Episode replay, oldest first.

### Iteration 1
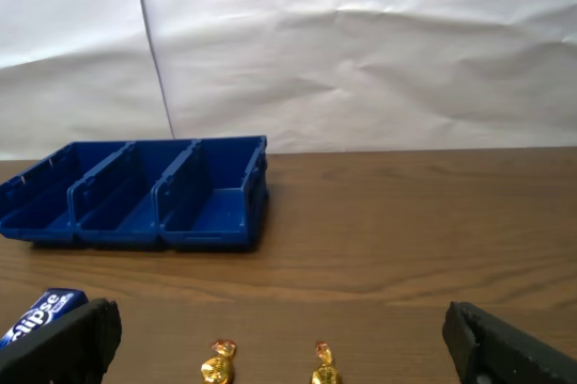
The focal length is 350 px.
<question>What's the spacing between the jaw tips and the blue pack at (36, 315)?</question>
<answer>approximately 12.0 inches</answer>

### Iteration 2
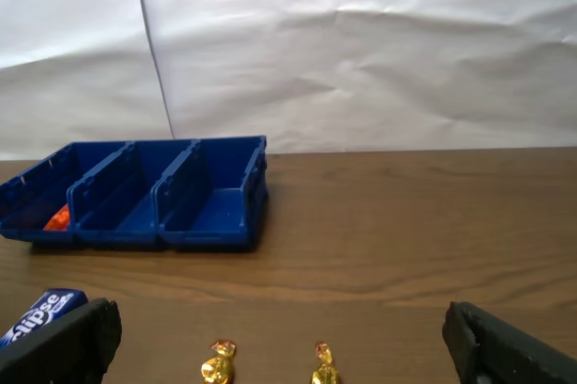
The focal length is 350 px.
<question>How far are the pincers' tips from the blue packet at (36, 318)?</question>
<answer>approximately 11.9 inches</answer>

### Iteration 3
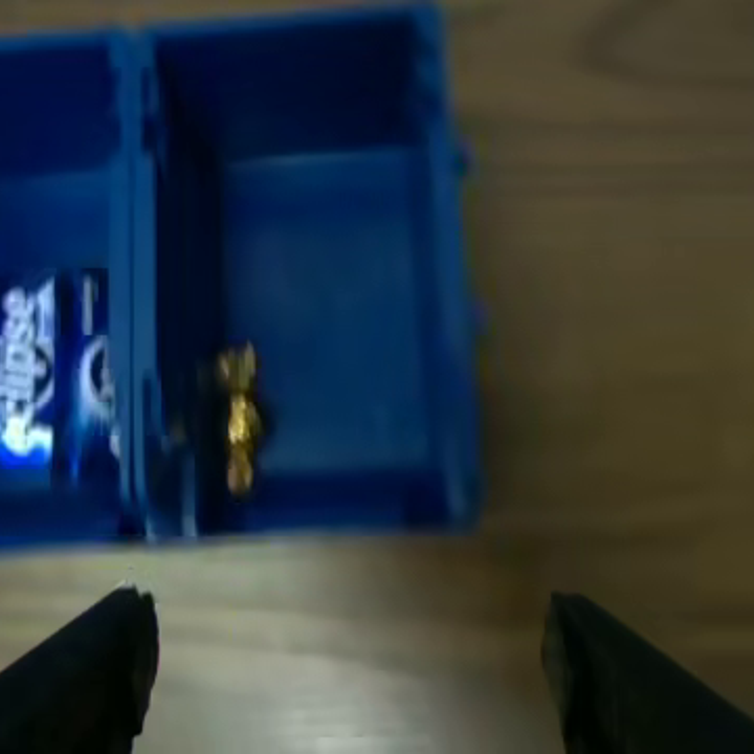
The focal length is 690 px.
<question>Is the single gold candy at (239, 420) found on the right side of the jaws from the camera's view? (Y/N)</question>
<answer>N</answer>
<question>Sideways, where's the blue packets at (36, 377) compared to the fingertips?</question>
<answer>left 4.8 inches</answer>

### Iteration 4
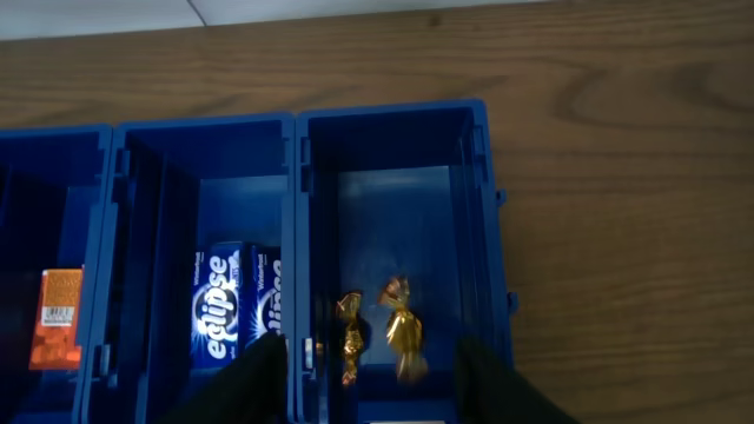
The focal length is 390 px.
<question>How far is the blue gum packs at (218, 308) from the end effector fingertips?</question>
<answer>approximately 6.6 inches</answer>
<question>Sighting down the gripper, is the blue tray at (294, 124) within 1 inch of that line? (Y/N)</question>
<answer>N</answer>

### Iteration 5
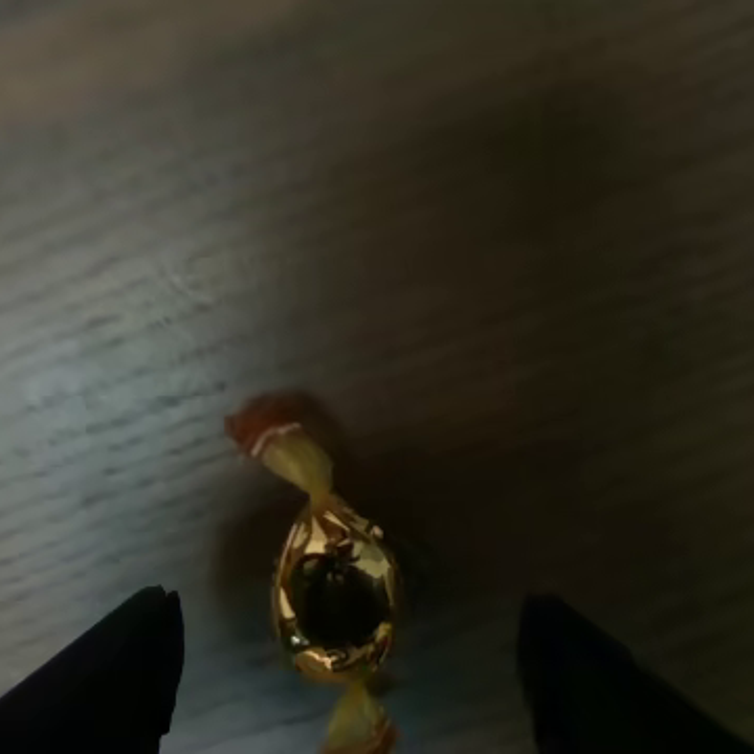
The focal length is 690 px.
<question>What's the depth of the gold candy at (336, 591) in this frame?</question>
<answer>approximately 4.0 inches</answer>

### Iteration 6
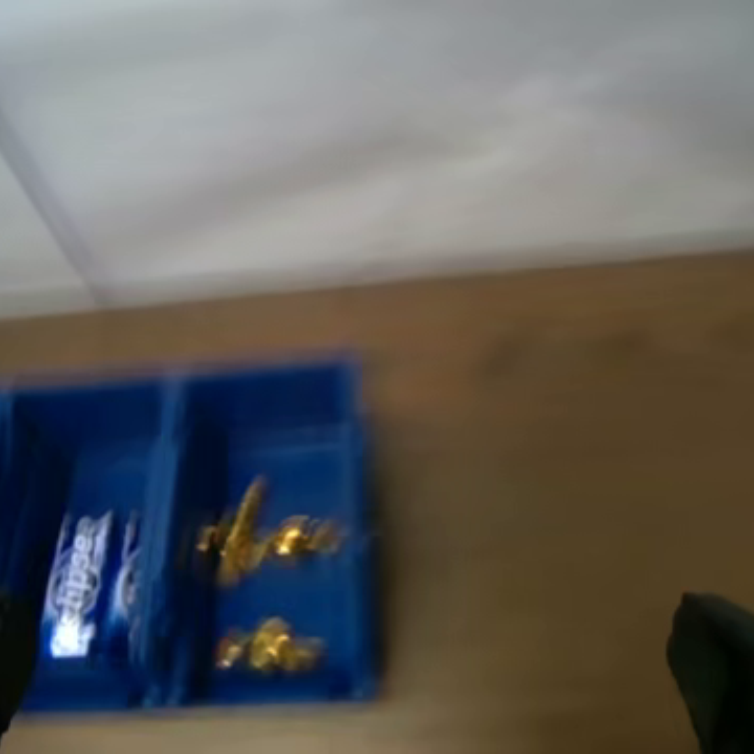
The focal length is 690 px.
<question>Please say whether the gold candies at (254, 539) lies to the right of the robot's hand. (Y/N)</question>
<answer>N</answer>
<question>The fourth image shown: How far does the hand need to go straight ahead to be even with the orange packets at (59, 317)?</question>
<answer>approximately 4.3 inches</answer>
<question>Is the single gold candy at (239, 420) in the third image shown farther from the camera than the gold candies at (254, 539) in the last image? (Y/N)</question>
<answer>N</answer>
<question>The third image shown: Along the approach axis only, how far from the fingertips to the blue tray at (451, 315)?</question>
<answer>approximately 4.4 inches</answer>
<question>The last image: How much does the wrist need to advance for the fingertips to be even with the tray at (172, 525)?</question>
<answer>approximately 7.1 inches</answer>
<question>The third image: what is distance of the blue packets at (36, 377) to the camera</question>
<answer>approximately 10.0 inches</answer>
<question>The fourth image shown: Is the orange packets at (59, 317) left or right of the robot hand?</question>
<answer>left</answer>
